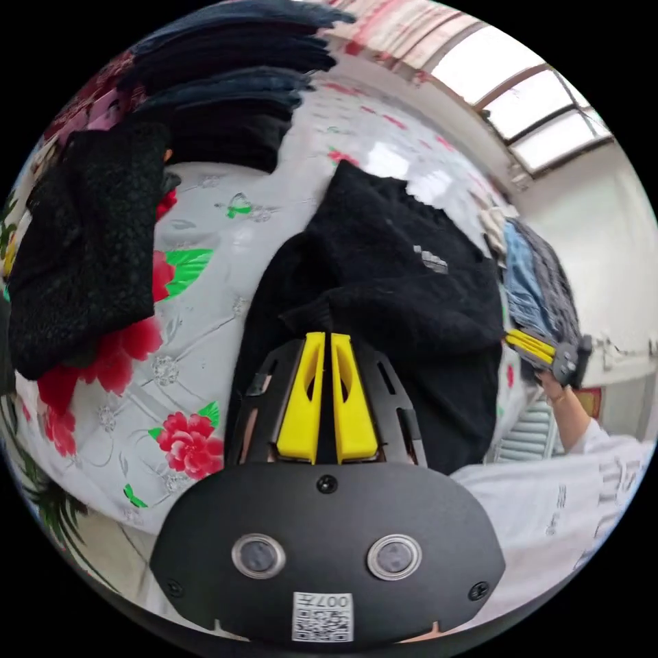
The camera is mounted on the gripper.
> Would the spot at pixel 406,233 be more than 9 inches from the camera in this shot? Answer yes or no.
Yes.
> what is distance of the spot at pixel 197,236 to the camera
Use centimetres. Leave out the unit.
18.2
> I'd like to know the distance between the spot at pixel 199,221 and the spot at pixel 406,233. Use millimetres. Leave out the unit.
325
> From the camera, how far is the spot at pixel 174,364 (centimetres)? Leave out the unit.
15.9
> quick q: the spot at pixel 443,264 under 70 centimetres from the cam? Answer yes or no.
Yes.
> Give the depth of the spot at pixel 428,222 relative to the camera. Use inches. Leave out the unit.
13.4
